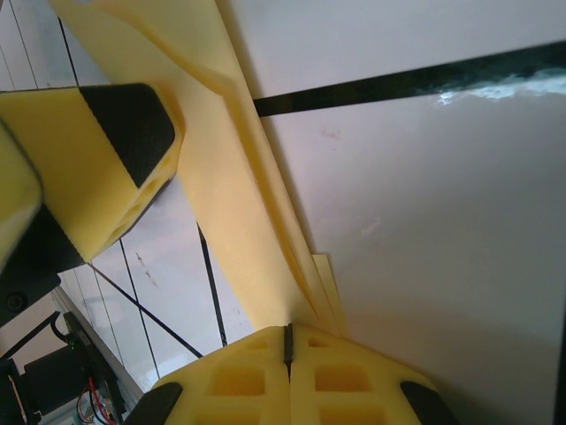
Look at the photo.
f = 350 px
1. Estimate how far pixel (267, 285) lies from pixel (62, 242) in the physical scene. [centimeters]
approx. 6.7 cm
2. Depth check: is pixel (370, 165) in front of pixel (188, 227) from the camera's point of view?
yes
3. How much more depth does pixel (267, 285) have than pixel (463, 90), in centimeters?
approx. 4.7 cm
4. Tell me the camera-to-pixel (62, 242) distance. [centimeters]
approx. 10.8 cm
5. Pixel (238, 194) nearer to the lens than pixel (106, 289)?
yes
